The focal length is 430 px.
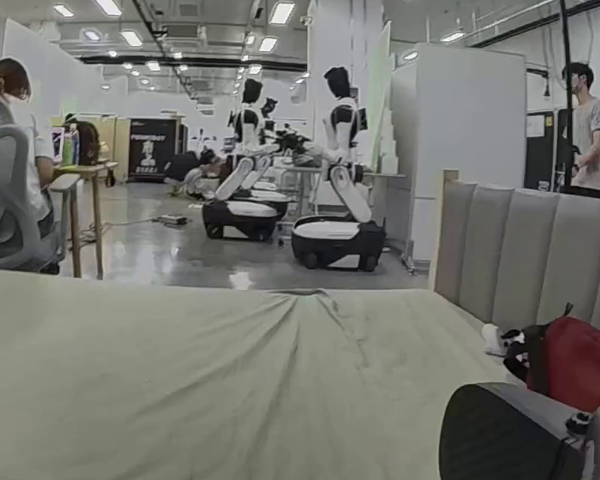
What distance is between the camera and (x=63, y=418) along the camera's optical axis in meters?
0.532

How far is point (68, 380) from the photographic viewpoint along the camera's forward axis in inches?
24.78

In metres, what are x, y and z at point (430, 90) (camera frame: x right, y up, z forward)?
(1.088, 1.147, 3.228)

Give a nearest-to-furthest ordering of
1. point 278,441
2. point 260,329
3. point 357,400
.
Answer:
point 278,441 → point 357,400 → point 260,329

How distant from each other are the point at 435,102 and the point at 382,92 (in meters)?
0.459

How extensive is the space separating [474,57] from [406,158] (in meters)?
1.052

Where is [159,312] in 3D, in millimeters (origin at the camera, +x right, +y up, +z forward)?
(-329, -179, 981)

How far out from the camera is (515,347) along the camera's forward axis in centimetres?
74.3

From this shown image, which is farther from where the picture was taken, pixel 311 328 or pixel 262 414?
pixel 311 328

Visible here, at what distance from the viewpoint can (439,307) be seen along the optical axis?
118.1 cm

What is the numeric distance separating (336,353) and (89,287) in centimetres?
67.8

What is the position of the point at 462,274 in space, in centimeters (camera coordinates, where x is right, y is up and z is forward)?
(39.9, -9.1, 101.7)

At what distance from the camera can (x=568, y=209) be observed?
725 mm

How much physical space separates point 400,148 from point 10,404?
331.1 cm

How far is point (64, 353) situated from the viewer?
70.8cm

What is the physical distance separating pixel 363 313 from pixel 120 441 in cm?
71.8

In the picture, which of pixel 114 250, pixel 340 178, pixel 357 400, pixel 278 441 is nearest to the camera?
pixel 278 441

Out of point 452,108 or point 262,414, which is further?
point 452,108

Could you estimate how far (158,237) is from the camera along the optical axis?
3716 mm

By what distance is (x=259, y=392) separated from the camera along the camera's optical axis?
0.706 meters

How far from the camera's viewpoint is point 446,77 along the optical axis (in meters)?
3.229

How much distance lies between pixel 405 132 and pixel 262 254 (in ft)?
5.063
